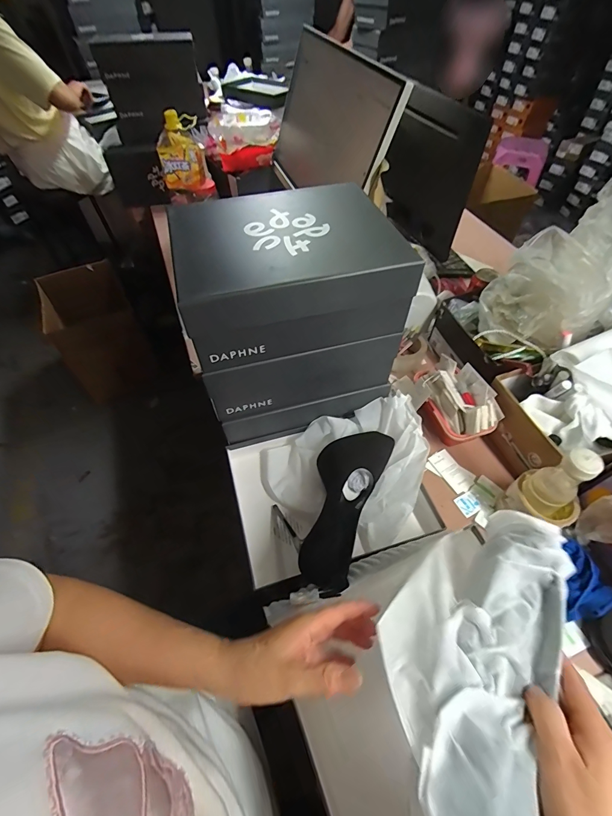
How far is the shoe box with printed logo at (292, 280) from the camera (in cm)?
51.8
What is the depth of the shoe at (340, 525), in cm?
55.7
